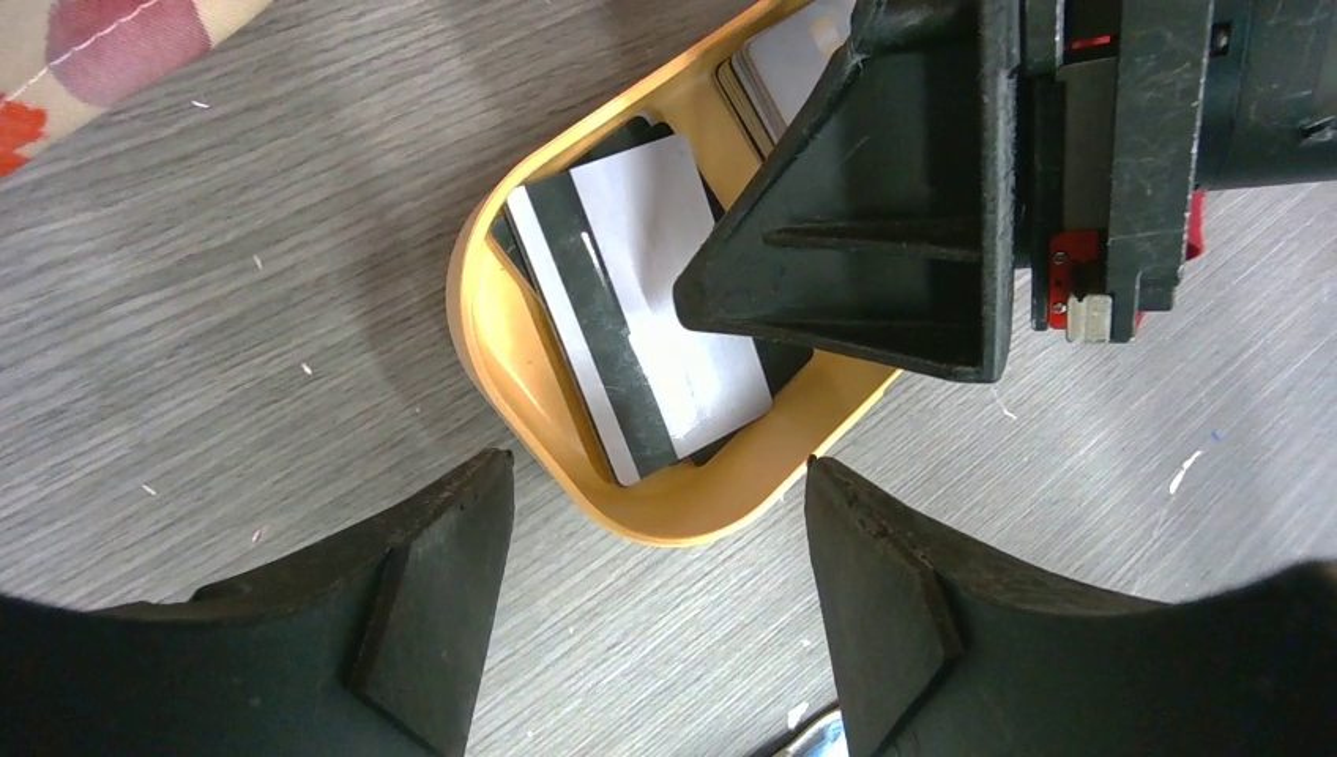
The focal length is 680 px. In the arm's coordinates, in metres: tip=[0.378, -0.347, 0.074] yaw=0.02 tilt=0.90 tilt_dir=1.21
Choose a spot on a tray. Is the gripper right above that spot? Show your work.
Tray: at (694, 508)
Where the gripper would land: (597, 441)
Error right in the image ≈ 0.024 m
Error up in the image ≈ -0.018 m
Image right, in the arm's axes = (cos(yaw), sin(yaw)) = (cos(0.02), sin(0.02)) = (1.000, 0.020)
Image up, in the arm's axes = (-sin(yaw), cos(yaw)) = (-0.020, 1.000)
Move = error right * image right + error up * image up = 0.024 * (1.000, 0.020) + (-0.018) * (-0.020, 1.000) = (0.024, -0.018) m
Target = tip + move = (0.378, -0.347) + (0.024, -0.018) = (0.402, -0.365) m
Distance to move = sqrt(0.024^2 + (-0.018)^2) = 0.030 m
Lined up (within 0.02 m)? 0.030 >= 0.02, so no
